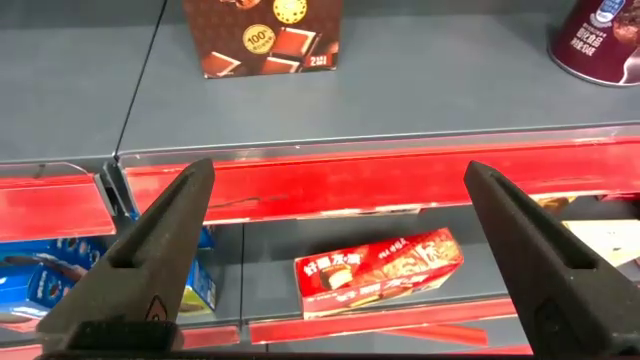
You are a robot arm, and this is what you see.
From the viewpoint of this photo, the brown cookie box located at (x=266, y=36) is 0.206 meters away.
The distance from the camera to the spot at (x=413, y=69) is 0.235 meters.
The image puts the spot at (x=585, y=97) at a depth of 0.224 meters.
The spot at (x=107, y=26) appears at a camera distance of 0.256 meters.
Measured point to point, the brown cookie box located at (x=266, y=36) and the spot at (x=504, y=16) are 0.210 meters apart.
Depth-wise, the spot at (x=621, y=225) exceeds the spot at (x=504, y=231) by 0.396 meters.
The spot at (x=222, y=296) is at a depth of 0.555 meters.
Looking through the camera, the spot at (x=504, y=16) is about 0.276 meters away.
